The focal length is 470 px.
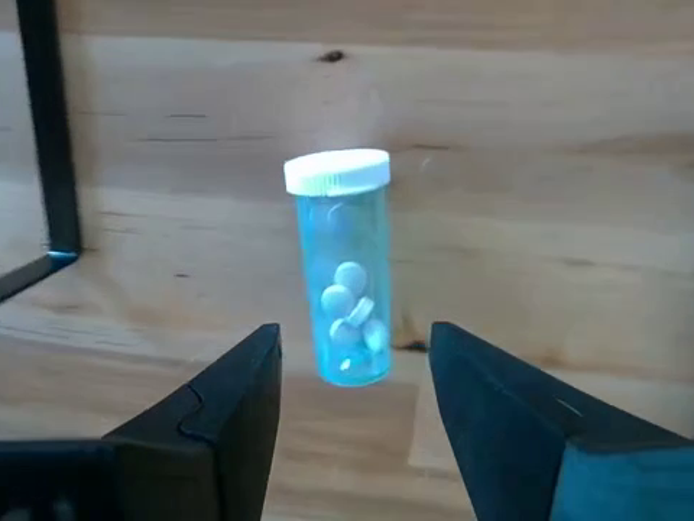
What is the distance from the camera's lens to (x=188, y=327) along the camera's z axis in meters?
0.160

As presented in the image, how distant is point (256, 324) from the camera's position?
0.158 meters

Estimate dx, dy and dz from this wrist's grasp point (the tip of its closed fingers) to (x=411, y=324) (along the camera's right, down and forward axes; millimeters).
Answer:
(17, 2, 46)

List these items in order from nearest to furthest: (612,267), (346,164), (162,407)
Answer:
(162,407) < (346,164) < (612,267)

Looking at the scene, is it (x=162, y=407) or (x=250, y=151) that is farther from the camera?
(x=250, y=151)

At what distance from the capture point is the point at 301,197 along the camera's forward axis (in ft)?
0.413

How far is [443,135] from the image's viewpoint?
0.136m

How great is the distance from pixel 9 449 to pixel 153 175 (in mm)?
124

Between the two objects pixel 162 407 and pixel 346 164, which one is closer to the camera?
pixel 162 407

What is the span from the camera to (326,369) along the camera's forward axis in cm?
14.5

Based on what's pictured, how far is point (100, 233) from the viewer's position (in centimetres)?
15.1

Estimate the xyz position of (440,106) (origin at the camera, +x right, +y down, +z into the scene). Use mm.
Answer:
(26, -43, 134)

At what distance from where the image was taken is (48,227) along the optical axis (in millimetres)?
150

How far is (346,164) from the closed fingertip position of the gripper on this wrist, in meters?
0.047

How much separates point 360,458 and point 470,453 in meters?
0.096

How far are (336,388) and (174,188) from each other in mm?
87

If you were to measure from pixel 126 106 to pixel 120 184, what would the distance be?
0.024 meters

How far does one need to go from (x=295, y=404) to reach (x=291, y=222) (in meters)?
0.067

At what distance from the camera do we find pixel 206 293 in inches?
6.13

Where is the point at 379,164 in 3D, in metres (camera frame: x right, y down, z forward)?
(0.008, -0.025, 0.125)

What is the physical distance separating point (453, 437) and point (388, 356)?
54 mm

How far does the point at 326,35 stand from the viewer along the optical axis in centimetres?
12.9

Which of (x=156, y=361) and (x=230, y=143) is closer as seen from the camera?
(x=230, y=143)

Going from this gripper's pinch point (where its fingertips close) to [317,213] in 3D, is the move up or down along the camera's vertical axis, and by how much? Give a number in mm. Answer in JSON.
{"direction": "up", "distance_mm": 31}

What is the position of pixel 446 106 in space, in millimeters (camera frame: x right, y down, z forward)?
(28, -43, 134)

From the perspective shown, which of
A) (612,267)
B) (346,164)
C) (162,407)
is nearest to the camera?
(162,407)

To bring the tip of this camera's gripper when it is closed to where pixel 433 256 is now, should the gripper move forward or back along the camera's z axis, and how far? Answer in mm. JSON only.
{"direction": "forward", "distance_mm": 38}
